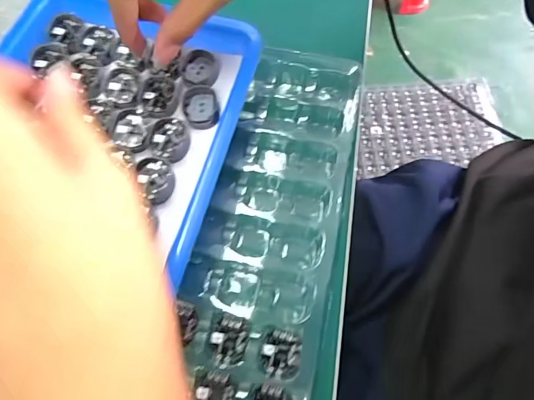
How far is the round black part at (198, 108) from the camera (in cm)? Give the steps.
Edges: (201, 86), (201, 129)
Physical size ≈ 3.0 cm
Size in the image = 129 - 86 = 43 px
Focal length ≈ 410 px
Depth = focal length · physical size / size in the image = 410 · 3.0 / 43 = 28.6 cm
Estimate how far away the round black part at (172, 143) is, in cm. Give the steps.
Edges: (171, 117), (171, 163)
Physical size ≈ 3.1 cm
Size in the image = 163 - 117 = 46 px
Depth = focal length · physical size / size in the image = 410 · 3.1 / 46 = 27.6 cm
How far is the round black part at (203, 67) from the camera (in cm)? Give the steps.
Edges: (181, 69), (220, 69)
Physical size ≈ 2.8 cm
Size in the image = 220 - 181 = 39 px
Depth = focal length · physical size / size in the image = 410 · 2.8 / 39 = 29.4 cm
